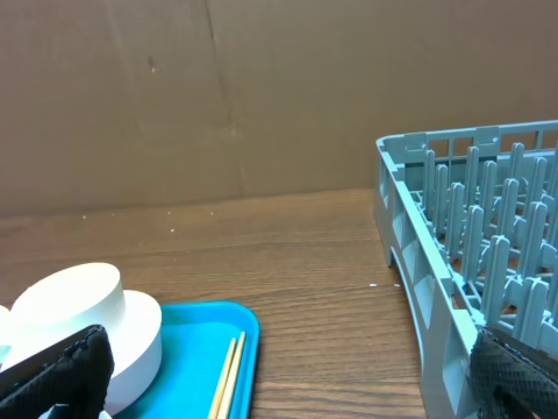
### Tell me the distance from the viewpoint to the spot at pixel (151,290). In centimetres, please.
The camera sees the spot at pixel (151,290) at a depth of 44.8 centimetres.

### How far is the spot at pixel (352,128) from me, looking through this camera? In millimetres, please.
Looking through the camera, the spot at pixel (352,128) is about 587 millimetres away.

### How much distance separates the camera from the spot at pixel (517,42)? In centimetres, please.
The spot at pixel (517,42) appears at a camera distance of 51.6 centimetres.

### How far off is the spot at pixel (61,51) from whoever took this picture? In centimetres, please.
The distance between the lens and the spot at pixel (61,51) is 56.6 centimetres.

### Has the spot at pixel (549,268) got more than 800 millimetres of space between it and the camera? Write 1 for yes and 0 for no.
0

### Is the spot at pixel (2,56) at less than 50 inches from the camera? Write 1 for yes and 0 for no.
1

